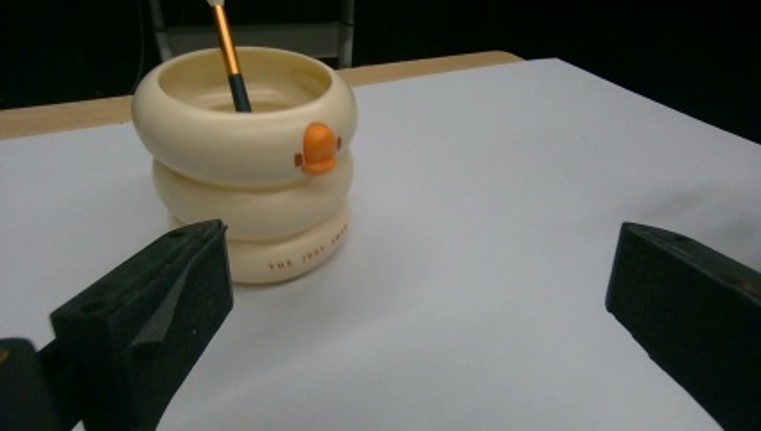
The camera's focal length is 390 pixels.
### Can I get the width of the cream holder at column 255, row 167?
9.6 cm

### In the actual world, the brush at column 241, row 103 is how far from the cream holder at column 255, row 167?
5.9 cm

